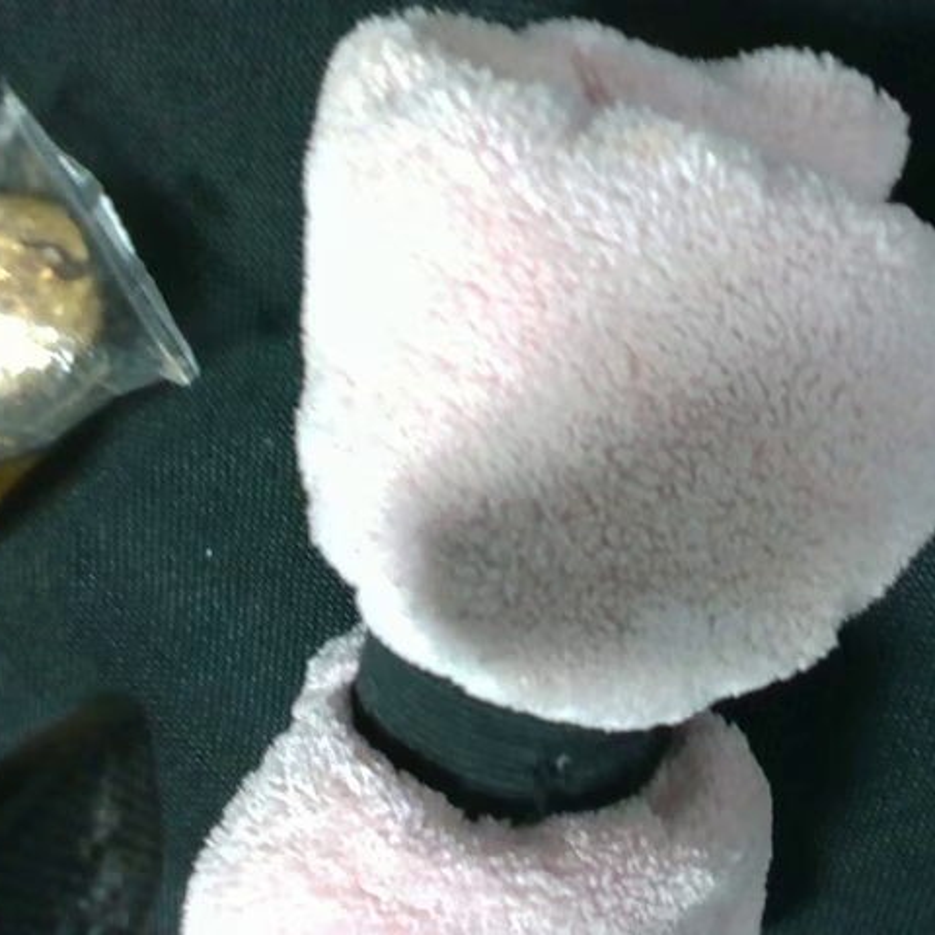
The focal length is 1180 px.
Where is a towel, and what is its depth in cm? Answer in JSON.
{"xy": [653, 390], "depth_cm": 13.8}
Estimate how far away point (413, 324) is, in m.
0.142
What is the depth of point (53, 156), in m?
0.202
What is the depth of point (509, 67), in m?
0.144
